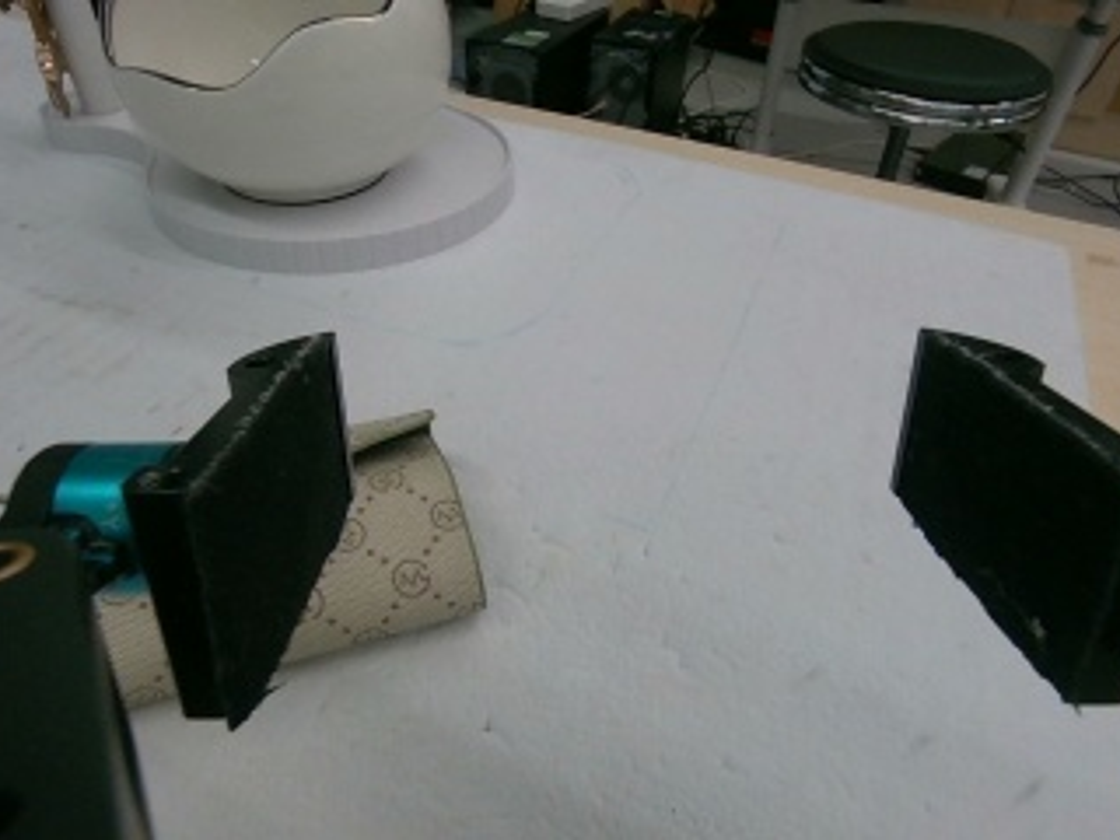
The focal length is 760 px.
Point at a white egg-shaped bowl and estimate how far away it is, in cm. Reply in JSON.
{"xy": [292, 120], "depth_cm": 27.5}
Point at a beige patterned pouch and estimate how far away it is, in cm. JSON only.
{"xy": [400, 575], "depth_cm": 17.4}
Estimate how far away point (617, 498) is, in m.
0.22
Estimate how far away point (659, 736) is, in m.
0.17
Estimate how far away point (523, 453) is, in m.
0.23
